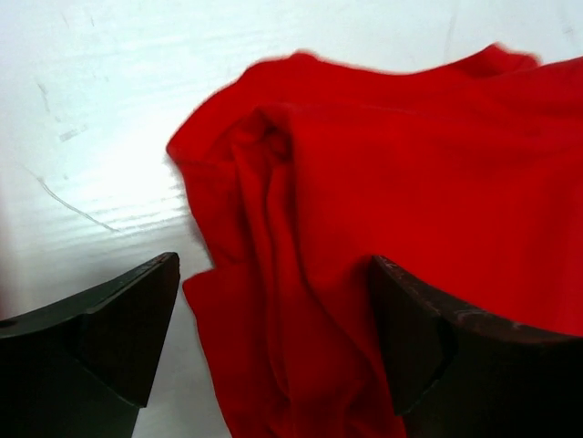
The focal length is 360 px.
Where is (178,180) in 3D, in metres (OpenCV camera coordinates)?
(-0.051, -0.020, 0.171)

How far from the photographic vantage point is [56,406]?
74 mm

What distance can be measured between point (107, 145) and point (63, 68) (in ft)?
0.127

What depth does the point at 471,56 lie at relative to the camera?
8.48 inches

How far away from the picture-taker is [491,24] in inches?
8.89

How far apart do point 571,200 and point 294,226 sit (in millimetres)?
157

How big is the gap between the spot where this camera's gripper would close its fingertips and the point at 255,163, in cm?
4.4

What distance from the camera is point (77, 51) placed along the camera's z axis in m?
0.161

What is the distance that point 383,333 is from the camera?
128 mm

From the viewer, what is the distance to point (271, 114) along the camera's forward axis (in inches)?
5.89

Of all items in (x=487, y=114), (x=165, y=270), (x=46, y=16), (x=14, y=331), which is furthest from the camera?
(x=487, y=114)

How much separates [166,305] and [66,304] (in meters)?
0.047

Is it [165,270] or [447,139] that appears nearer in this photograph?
[165,270]

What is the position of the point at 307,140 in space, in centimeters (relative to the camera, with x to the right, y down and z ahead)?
(0.9, -3.2, 14.0)

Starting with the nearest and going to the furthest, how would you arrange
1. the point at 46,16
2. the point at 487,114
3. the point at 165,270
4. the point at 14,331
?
1. the point at 14,331
2. the point at 165,270
3. the point at 46,16
4. the point at 487,114

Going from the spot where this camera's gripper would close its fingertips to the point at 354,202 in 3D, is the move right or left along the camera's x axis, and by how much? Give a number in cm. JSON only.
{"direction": "right", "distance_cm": 3.4}

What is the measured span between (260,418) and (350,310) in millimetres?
69

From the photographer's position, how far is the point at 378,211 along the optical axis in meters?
0.153

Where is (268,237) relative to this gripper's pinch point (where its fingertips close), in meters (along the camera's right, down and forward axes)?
(-0.002, -0.010, 0.001)

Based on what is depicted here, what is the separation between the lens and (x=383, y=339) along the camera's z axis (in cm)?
12.6

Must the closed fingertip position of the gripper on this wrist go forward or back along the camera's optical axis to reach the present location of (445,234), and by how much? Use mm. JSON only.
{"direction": "forward", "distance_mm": 20}

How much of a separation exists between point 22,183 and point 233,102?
10.1 centimetres

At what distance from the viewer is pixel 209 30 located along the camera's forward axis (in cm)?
17.8

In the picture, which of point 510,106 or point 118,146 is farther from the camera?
point 510,106

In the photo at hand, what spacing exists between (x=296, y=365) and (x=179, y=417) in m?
0.071

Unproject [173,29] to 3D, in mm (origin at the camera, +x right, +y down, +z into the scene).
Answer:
(-54, -94, 173)
